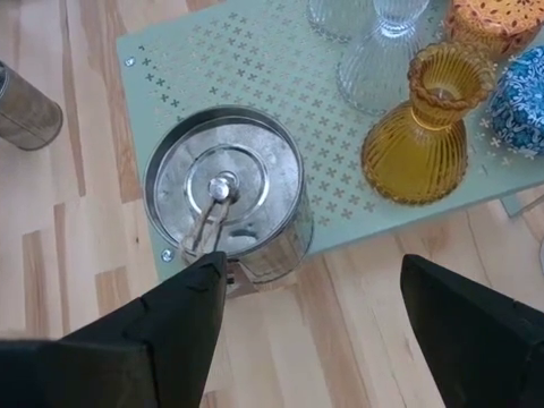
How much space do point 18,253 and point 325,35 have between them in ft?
1.373

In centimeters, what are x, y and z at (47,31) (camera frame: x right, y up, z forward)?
(-32.9, 25.3, 54.2)

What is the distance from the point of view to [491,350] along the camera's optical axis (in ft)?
0.219

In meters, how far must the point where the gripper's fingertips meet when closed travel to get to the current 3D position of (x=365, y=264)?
0.282

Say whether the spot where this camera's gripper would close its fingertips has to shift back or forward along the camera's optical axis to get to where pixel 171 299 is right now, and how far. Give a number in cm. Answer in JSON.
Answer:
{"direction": "back", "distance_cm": 3.5}

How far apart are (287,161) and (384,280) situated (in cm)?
24.9

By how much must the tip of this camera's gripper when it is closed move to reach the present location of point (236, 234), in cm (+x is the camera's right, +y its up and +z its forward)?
(-2.8, 0.6, 4.8)

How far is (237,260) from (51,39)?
0.552 meters

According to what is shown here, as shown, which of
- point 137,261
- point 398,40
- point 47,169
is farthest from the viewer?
point 47,169

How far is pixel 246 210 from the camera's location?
0.522 ft

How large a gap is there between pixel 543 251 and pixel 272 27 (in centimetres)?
32.6

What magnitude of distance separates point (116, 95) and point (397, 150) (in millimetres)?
404

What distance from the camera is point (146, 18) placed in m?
0.519

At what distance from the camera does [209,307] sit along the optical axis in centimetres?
8.7

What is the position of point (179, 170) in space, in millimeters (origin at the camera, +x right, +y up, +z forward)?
(-42, 15, 170)

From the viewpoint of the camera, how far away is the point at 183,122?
0.172 m

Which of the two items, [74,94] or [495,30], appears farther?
[74,94]

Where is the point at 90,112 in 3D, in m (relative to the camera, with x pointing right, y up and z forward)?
(-0.237, 0.119, 0.484)

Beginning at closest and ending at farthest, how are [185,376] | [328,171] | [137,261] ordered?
[185,376] < [328,171] < [137,261]

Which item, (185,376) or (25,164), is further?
(25,164)

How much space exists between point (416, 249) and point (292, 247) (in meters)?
0.229

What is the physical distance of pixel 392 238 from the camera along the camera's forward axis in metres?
0.378

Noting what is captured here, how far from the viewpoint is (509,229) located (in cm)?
36.2

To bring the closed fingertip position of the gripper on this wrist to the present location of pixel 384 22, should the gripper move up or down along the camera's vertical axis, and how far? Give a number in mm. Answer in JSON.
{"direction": "up", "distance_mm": 125}

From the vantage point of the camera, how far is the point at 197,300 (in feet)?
0.261

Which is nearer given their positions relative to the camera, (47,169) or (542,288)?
(542,288)

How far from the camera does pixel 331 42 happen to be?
0.933 ft
